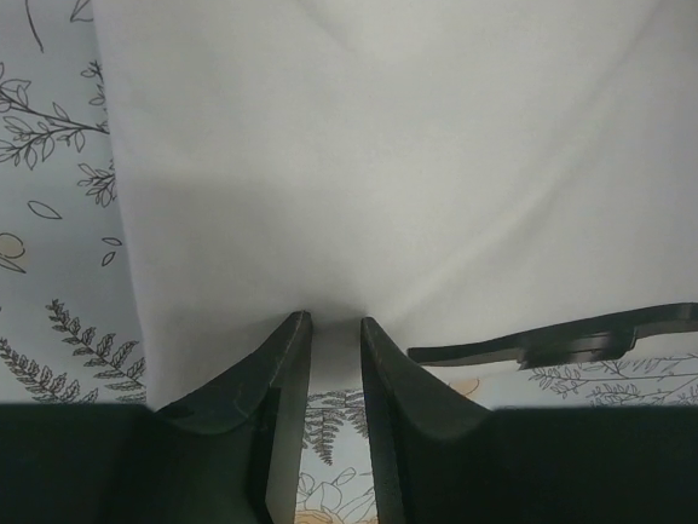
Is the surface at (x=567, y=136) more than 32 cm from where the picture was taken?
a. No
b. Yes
a
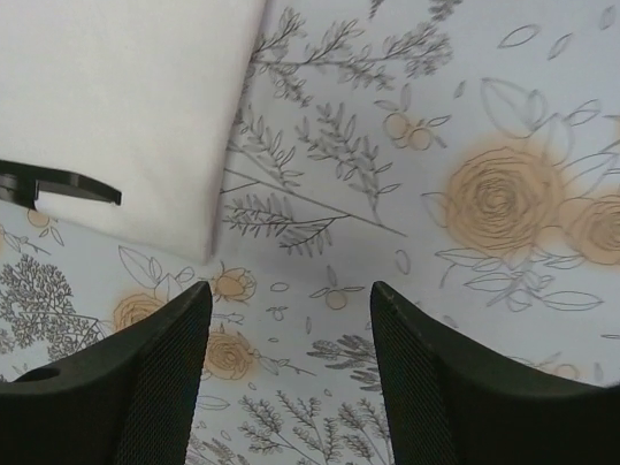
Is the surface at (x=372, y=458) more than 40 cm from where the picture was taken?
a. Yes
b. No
b
